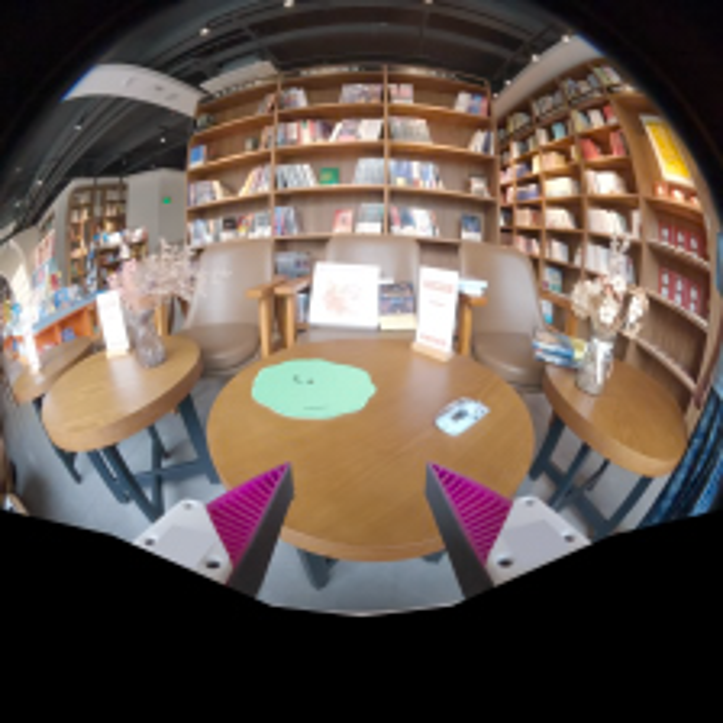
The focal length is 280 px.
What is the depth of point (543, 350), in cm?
69.0
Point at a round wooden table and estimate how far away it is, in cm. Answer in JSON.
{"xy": [350, 469], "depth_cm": 36.2}
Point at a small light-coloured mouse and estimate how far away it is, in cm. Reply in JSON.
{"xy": [459, 417], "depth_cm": 45.4}
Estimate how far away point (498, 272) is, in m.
1.23
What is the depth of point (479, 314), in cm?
124.7
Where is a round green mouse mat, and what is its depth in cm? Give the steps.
Position in the image: (314, 388)
Edge pixels: (253, 388), (376, 388)
Span in the image = 376 - 253 = 123 px
True span ≈ 24.7 cm
Depth = focal length · true span / span in the image = 280 · 24.7 / 123 = 56.2 cm
